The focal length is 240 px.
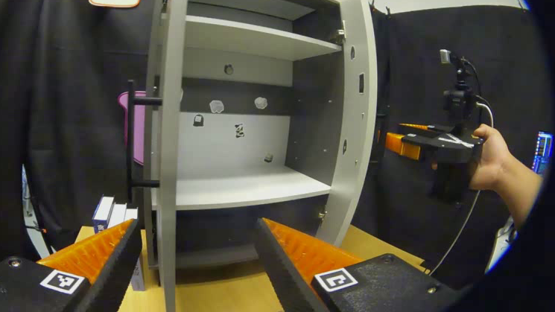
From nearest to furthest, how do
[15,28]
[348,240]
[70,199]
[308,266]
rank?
[308,266] < [15,28] < [70,199] < [348,240]

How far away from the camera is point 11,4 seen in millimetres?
175

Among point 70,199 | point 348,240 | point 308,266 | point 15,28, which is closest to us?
point 308,266

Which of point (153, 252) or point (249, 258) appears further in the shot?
point (249, 258)

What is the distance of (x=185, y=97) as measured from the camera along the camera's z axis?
0.652 m

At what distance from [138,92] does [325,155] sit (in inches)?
24.88

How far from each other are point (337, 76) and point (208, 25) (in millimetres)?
390

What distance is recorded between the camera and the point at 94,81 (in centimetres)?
55.8

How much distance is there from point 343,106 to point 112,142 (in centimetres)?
73.6

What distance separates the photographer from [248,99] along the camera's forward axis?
76.1 cm

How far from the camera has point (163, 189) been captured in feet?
0.679

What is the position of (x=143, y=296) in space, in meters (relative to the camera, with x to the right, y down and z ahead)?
(-0.317, 0.482, 0.494)

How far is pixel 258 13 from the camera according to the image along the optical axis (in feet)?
2.262

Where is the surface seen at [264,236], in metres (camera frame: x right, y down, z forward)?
(-0.005, 0.057, 0.143)

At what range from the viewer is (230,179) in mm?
702

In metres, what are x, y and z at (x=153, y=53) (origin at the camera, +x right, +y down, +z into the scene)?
(-0.220, -0.213, 0.355)

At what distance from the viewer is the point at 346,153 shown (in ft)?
2.001

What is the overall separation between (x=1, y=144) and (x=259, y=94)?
2.716 feet

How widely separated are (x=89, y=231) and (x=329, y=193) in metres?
0.872

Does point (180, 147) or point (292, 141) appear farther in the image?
point (292, 141)

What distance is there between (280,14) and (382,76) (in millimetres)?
755

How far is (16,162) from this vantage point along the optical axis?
369 mm

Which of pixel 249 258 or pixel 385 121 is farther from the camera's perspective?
pixel 385 121
